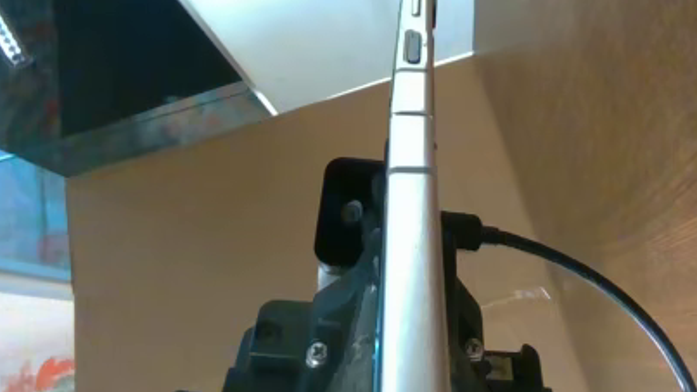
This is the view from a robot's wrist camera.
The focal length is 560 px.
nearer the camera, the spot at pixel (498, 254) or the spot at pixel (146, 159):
spot at pixel (498, 254)
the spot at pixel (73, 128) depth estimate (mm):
1117
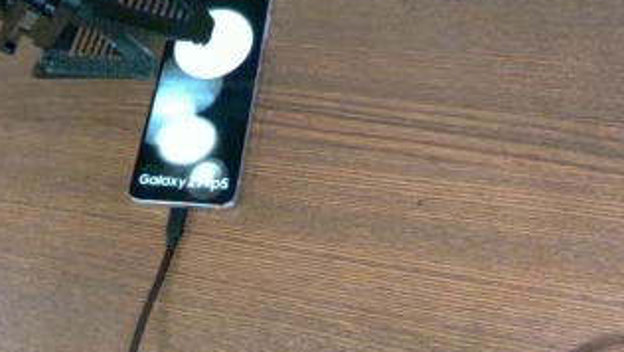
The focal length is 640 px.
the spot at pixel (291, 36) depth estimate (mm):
435
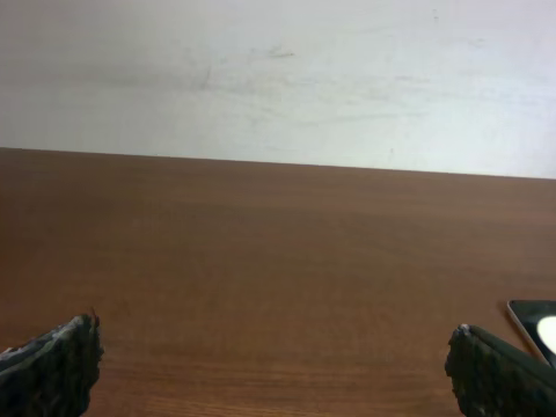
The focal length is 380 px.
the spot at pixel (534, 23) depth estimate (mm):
496
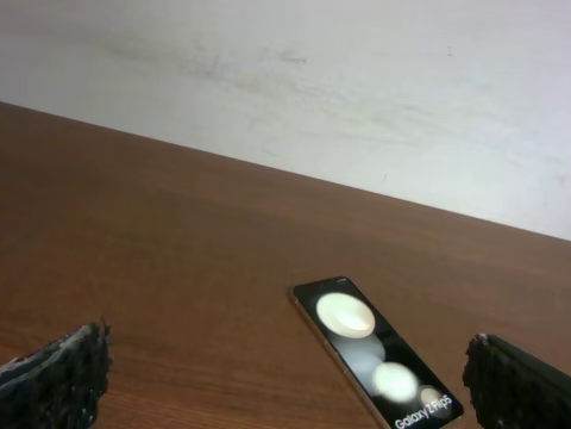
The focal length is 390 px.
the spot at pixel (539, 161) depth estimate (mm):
580
